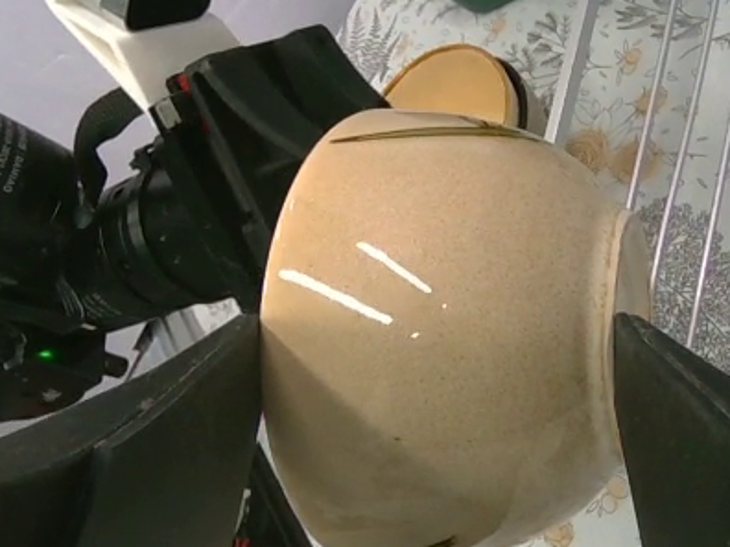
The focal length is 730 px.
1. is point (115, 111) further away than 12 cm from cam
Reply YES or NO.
YES.
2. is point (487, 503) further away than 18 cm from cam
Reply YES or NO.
NO.
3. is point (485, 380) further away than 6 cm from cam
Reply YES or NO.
YES.
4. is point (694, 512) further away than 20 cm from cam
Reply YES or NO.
NO.
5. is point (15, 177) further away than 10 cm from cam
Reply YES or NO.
YES.
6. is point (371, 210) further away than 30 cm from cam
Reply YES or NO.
NO.
